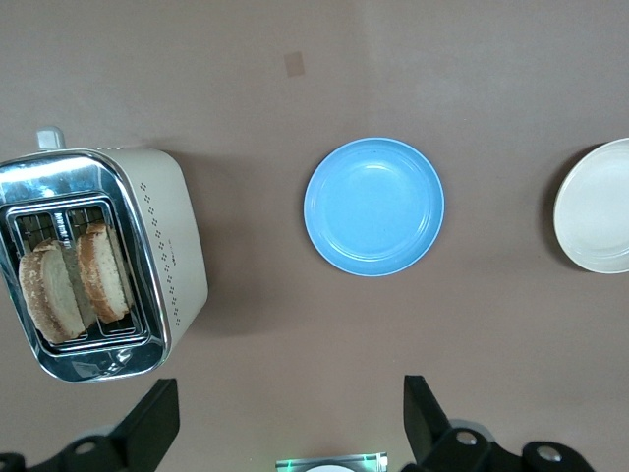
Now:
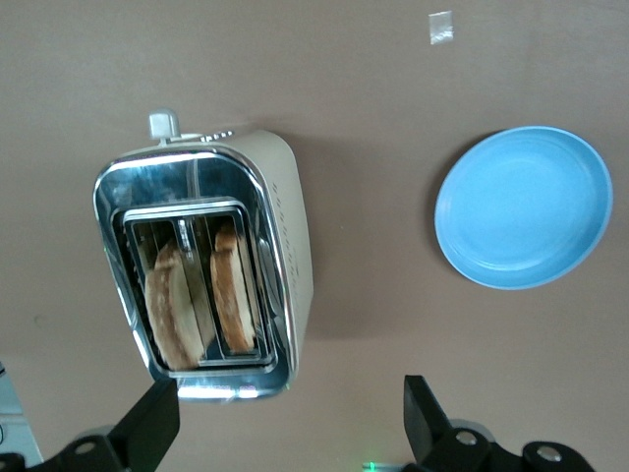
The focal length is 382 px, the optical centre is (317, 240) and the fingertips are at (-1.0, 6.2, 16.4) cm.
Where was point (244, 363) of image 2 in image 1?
[122, 340]
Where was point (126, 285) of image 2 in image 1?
[9, 272]
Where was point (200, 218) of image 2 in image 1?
[79, 212]
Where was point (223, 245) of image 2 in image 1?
[93, 230]
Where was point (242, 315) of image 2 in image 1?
[108, 287]
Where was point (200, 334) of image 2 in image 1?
[80, 314]
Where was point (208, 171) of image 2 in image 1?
[78, 170]
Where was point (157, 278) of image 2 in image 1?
[31, 258]
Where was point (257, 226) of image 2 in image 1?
[122, 215]
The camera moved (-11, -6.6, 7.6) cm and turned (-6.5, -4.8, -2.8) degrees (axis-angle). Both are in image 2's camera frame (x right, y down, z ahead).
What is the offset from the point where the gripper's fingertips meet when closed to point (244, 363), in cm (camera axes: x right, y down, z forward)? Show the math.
Match in image 1: (122, 340)
Lens distortion: small
Without the rotation = (122, 340) rotated by (6.5, 4.8, 2.8) degrees = (161, 284)
Disparity in x = 161 - 244 = -83 px
Pixels from centre = 161 - 317 = -156 px
Depth = (focal length · move right - pixels from centre · move ahead) / disparity = (382 · (-11) - (-156) · 7.6) / (-83) = (-4202 - (-1185.6)) / (-83) = -3016.4 / (-83) = 36.3 cm
Right of the camera = (x - centre x) · depth / focal length = (244 - 317) · 36.3 / 382 = -6.9 cm
Down from the camera = (y - centre y) · depth / focal length = (363 - 240) · 36.3 / 382 = 11.7 cm
From the fingertips = (right, down, depth) - fingertips = (-6.9, 11.7, 36.3) - (-1.0, 6.2, 16.4) = (-5.9, 5.5, 19.9) cm
If I closed now, would that point be between the fingertips? no
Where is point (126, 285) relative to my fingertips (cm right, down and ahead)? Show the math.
Match in image 1: (9, 272)
Lens distortion: small
Without the rotation = (9, 272) rotated by (6.5, 4.8, 2.8) degrees = (59, 215)
Disparity in y = 215 - 285 = -70 px
Pixels from centre = 215 - 240 = -25 px
Depth = (focal length · move down - pixels from centre · move ahead) / disparity = (382 · (-6.6) - (-25) · 7.6) / (-70) = (-2521.2 - (-190)) / (-70) = -2331.2 / (-70) = 33.3 cm
Right of the camera ≈ -16.8 cm
Down from the camera ≈ 4.0 cm
From the fingertips = (right, down, depth) - fingertips = (-16.8, 4.0, 33.3) - (-1.0, 6.2, 16.4) = (-15.8, -2.2, 16.9) cm
If I closed now, would that point be between the fingertips? no
